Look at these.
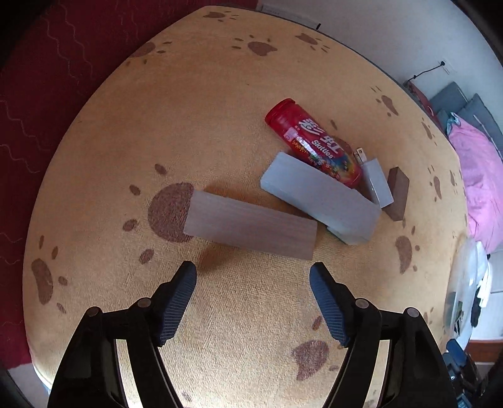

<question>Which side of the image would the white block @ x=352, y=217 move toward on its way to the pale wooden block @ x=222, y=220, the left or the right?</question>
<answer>Left</answer>
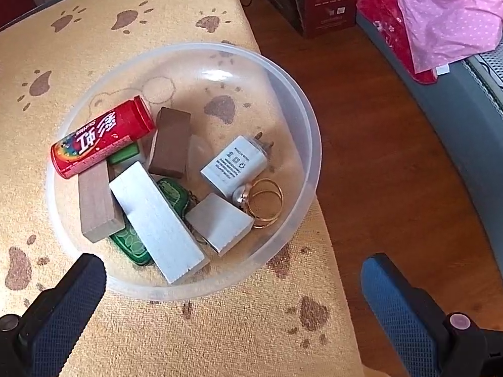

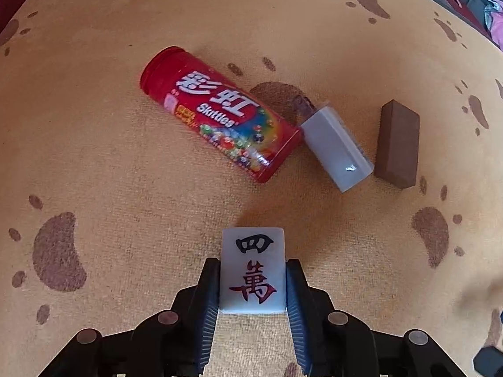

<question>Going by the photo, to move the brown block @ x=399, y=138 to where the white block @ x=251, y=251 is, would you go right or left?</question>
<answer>Left</answer>
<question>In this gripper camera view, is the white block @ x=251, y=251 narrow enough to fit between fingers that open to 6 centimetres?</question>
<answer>Yes</answer>
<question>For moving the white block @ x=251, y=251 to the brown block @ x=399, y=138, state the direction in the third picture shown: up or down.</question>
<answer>Up</answer>
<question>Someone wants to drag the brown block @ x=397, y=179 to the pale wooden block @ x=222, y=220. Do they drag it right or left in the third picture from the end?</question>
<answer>Left</answer>
